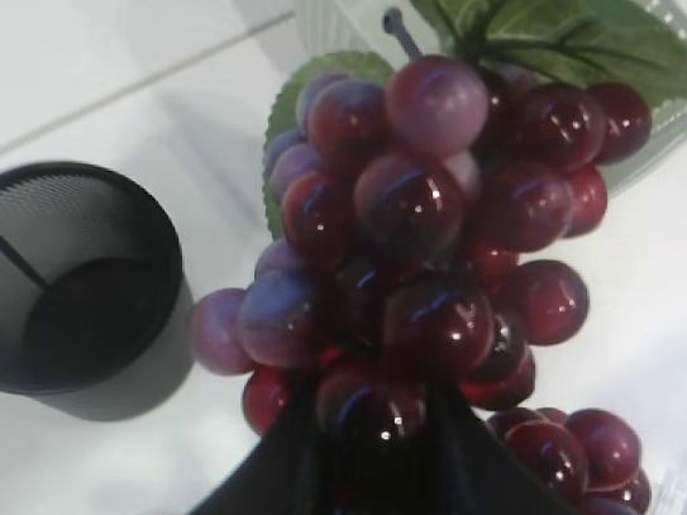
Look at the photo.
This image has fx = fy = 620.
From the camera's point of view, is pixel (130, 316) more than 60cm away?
no
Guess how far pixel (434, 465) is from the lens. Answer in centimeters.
roughly 9.5cm
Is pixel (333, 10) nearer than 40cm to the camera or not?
yes
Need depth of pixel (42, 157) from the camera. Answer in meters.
roughly 0.333m
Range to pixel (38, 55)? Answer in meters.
roughly 0.353m
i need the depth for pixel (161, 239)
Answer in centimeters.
roughly 24.7cm
